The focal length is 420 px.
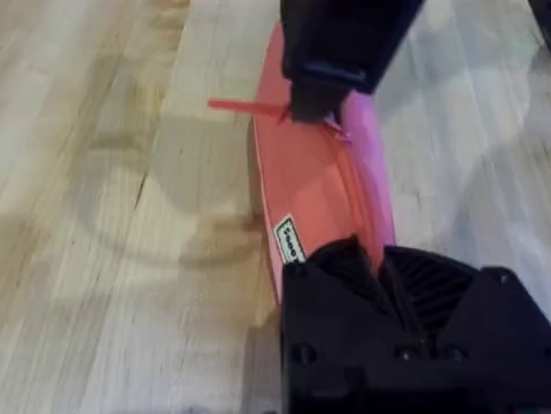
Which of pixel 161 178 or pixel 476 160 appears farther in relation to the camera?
pixel 476 160

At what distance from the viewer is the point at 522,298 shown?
145 millimetres

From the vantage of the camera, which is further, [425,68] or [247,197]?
[425,68]

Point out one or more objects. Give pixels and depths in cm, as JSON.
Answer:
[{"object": "little label", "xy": [290, 239], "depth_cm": 21.9}]

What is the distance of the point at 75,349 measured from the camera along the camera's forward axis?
24.7 cm

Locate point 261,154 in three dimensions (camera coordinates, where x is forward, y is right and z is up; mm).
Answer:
(247, -8, 31)

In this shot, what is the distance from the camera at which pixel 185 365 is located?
0.249 m

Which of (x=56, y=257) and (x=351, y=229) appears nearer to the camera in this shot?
(x=351, y=229)

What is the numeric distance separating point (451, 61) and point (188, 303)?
0.348 m

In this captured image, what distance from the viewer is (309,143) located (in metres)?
0.213

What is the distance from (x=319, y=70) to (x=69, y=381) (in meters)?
0.217

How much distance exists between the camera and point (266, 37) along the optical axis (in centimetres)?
40.9

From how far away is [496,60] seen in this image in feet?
1.417

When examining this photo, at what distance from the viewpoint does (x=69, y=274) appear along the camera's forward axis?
0.269m

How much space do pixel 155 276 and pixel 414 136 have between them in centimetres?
24.4

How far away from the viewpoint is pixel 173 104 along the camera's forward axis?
0.352 meters

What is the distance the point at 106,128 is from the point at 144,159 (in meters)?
0.043

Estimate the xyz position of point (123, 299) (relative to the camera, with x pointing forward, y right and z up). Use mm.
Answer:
(265, -97, -59)
